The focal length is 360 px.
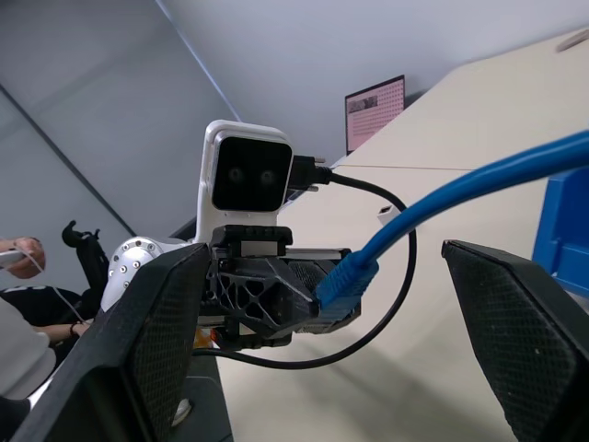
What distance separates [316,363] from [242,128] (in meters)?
0.203

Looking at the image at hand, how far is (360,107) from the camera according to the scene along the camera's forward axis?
1.041 metres

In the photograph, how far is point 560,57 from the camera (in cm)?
53.8

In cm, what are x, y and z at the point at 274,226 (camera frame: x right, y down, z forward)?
(-0.9, 0.2, 18.6)

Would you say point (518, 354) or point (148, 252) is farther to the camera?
point (148, 252)

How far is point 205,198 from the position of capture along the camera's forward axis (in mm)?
189

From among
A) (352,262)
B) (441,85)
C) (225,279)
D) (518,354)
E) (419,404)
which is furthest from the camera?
(441,85)

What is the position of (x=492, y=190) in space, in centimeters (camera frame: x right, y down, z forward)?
(3.5, -0.6, 6.4)

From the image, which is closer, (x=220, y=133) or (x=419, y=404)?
(x=220, y=133)

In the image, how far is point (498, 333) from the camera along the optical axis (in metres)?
0.076

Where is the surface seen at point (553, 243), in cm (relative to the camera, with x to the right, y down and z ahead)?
(15.2, 1.2, 21.0)

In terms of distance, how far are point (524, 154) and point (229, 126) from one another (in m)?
0.142

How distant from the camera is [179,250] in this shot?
0.292 ft

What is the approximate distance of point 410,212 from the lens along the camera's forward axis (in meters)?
0.082

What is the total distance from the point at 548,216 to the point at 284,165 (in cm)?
16.0

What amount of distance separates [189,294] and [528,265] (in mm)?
73

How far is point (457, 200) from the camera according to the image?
0.069 metres

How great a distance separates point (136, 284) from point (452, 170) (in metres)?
0.458

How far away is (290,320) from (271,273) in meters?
0.023

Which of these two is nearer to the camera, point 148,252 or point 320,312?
point 320,312

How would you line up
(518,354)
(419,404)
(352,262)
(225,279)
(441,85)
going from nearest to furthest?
(518,354) → (352,262) → (225,279) → (419,404) → (441,85)

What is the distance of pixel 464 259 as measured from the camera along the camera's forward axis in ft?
0.298

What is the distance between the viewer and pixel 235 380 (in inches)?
14.17
